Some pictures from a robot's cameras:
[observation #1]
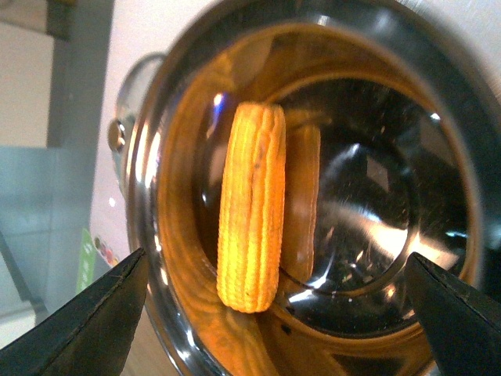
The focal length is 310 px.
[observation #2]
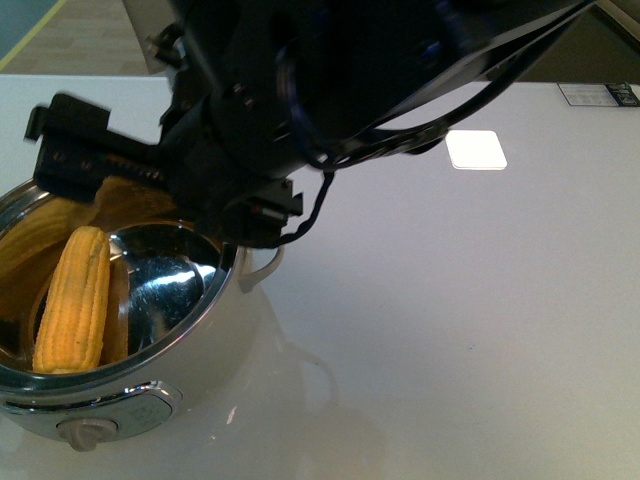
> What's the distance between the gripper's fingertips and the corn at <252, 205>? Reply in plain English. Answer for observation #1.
117 mm in a straight line.
